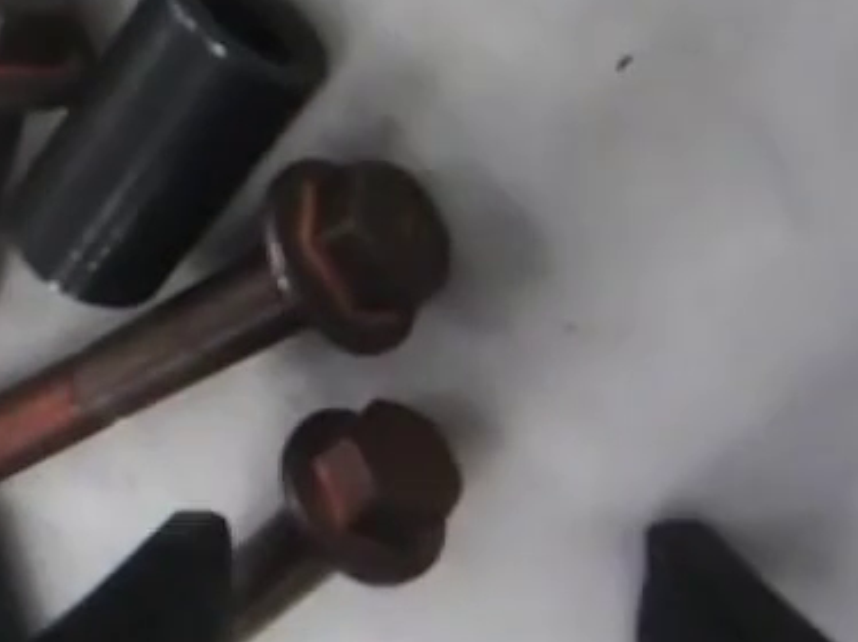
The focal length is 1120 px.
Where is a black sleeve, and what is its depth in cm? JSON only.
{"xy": [159, 124], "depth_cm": 10.4}
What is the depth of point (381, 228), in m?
0.105
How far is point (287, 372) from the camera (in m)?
0.128
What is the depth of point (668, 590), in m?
0.108
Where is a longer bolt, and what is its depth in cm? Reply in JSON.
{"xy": [193, 340], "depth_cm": 11.9}
